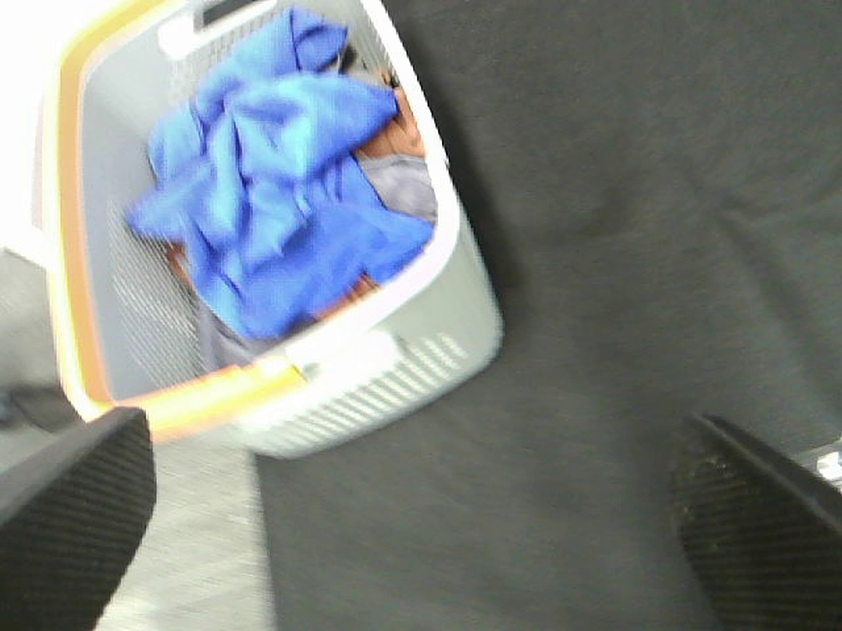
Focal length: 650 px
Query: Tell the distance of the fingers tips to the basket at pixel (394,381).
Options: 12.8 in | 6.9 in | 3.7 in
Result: 12.8 in
